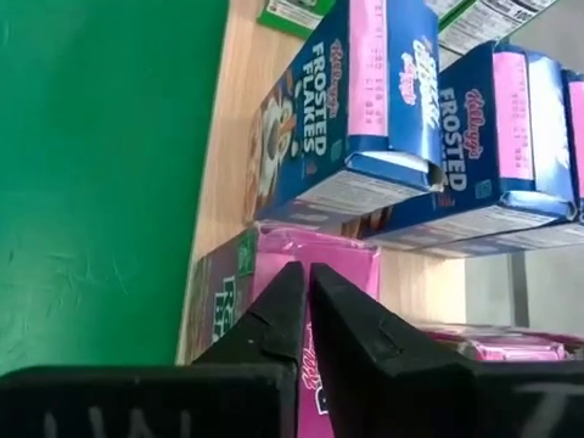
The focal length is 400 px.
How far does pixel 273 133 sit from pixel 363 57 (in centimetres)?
7.7

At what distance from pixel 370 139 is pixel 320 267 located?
4.9cm

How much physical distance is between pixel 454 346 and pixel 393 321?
7.8 centimetres

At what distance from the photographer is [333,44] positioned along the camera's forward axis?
14.9 centimetres

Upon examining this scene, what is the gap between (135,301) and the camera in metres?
0.243

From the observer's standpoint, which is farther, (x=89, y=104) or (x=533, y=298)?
(x=533, y=298)

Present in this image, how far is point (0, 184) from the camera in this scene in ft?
0.747

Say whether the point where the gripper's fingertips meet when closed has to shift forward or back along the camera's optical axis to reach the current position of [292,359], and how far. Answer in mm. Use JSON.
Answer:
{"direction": "back", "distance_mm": 49}

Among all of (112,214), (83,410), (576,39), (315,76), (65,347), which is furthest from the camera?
(576,39)

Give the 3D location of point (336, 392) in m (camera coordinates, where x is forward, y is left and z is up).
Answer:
(0.079, -0.009, -0.035)

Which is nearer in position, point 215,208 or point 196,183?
point 215,208

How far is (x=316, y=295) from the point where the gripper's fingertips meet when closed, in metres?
0.019

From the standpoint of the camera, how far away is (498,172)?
0.501ft

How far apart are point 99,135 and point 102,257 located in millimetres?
80

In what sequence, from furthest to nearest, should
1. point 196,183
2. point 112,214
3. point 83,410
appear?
point 196,183, point 112,214, point 83,410

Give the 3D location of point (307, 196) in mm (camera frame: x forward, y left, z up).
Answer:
(163, -6, 9)

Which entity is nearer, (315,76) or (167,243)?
(315,76)

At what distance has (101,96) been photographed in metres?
0.260

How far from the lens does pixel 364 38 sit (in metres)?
0.136

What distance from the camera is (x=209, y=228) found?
227 millimetres

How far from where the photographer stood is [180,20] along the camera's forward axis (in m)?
0.292

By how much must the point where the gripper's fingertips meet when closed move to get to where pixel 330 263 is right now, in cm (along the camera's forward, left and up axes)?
(1.6, -0.6, 0.4)

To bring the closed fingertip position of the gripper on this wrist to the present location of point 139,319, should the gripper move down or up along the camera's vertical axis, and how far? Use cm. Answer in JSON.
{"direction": "down", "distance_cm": 4.4}

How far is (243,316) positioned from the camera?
0.240 feet

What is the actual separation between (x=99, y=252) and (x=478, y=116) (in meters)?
0.220

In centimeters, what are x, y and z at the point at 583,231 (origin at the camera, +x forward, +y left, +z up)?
(17.8, -12.8, -0.6)

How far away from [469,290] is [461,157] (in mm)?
1372
